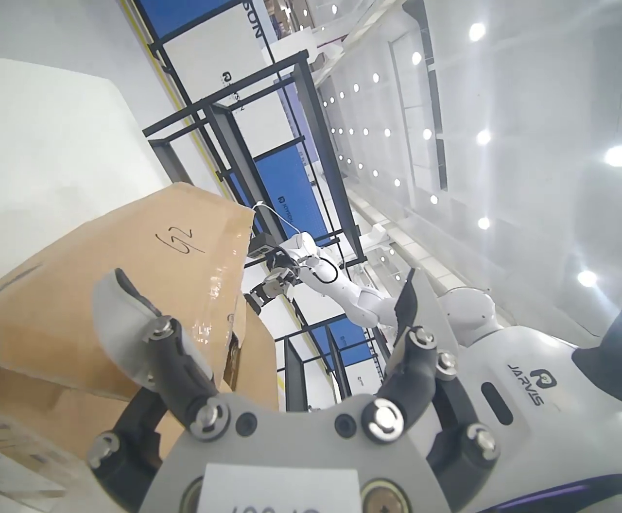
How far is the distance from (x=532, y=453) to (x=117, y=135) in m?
0.92

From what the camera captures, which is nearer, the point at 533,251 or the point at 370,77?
the point at 533,251

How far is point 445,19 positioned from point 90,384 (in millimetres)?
5521

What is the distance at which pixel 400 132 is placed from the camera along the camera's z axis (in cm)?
474.8

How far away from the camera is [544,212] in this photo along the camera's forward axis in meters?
3.31

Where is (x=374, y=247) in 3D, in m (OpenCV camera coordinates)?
(1.980, -0.338, 5.959)

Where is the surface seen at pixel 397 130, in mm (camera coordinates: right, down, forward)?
(2102, -2737, 4780)

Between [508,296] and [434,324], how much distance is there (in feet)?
18.84

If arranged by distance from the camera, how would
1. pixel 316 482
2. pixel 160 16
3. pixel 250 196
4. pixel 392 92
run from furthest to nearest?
pixel 392 92, pixel 160 16, pixel 250 196, pixel 316 482

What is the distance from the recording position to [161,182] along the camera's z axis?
0.59 metres

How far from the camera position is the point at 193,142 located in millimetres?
2704

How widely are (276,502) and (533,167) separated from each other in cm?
498.4

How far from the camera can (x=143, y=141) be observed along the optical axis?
569 mm

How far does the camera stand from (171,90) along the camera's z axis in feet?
7.77

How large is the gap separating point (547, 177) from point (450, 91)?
208.2 centimetres

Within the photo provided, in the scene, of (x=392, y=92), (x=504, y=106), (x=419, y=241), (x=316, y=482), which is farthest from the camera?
(x=419, y=241)

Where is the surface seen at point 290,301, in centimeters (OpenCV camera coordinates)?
(-11.0, 65.8, 372.9)

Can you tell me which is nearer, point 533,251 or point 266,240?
point 266,240

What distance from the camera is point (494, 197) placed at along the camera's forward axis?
3954 mm

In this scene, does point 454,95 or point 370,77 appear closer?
point 454,95

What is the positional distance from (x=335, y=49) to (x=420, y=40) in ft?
4.87

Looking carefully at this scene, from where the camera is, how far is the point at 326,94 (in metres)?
5.42

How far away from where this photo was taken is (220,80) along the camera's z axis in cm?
239.0
